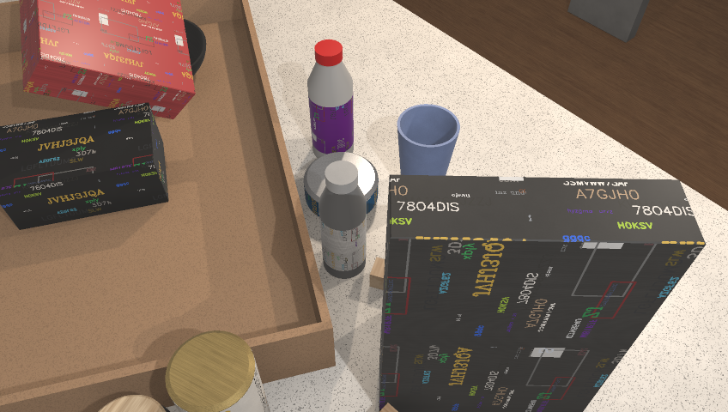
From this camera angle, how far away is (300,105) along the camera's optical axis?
2.701ft

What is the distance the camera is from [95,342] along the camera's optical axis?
1.960ft

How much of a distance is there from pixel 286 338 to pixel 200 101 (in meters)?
0.42

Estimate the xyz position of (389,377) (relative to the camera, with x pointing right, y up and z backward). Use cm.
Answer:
(2.1, -13.9, -49.8)

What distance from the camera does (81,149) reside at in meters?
0.67

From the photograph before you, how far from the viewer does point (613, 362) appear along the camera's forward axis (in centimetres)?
46.9

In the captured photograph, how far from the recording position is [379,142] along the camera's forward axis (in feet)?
2.55

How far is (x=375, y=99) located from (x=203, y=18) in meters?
0.31

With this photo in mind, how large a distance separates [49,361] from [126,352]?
7.2 cm

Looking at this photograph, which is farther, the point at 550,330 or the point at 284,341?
the point at 284,341

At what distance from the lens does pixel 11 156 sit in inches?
25.89

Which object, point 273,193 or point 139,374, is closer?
point 139,374

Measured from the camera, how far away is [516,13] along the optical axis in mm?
2118

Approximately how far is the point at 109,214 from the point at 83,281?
9.0 centimetres

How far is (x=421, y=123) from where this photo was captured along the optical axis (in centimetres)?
68.7

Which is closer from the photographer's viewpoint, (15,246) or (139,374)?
(139,374)

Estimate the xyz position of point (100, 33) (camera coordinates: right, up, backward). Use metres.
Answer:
(-0.286, 0.188, -0.668)
